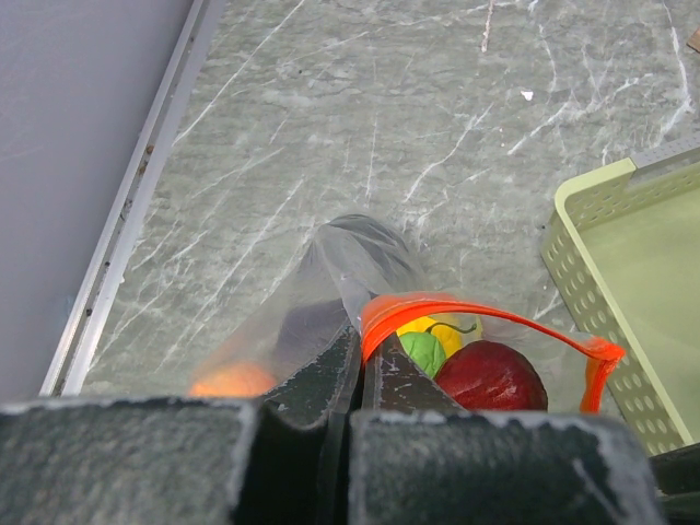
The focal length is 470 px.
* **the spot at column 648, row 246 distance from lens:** 362mm
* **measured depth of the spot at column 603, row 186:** 305mm
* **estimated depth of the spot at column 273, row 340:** 360mm
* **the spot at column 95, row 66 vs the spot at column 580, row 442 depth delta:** 410mm
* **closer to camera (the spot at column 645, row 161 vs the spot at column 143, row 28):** The spot at column 645, row 161
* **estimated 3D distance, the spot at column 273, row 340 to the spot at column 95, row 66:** 300mm
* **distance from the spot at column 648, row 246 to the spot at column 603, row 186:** 99mm
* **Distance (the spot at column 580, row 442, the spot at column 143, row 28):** 573mm
